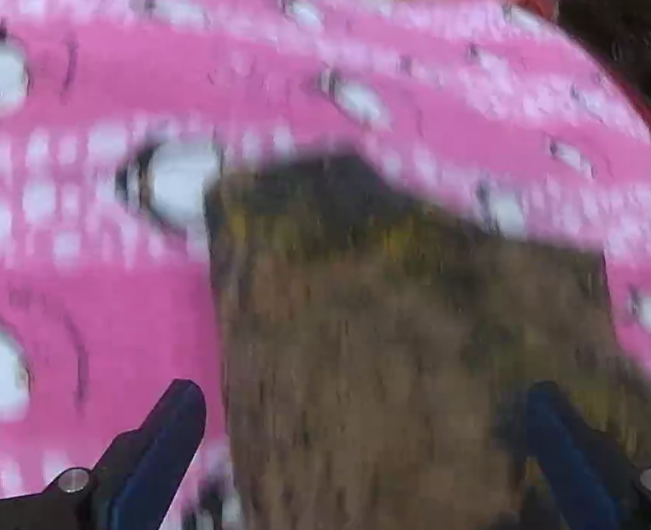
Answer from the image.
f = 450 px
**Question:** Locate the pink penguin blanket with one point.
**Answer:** (4, 246)

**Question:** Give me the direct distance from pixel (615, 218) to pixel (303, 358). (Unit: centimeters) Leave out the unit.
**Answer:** 27.0

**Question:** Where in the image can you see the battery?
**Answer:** not in this picture

